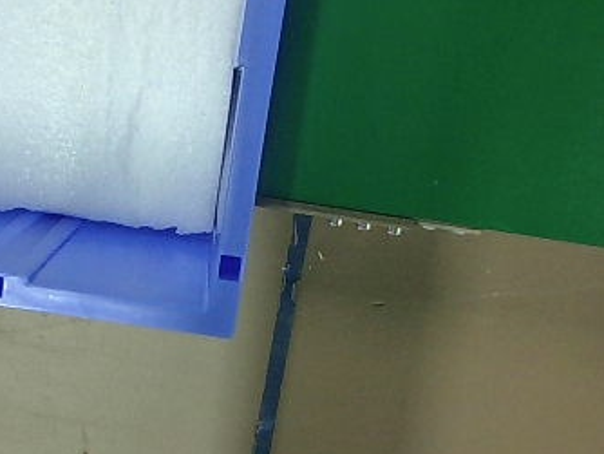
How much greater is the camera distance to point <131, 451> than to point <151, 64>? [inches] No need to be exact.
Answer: 3
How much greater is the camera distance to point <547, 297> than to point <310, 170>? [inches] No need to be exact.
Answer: 4
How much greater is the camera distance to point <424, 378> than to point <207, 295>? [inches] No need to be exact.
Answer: 6
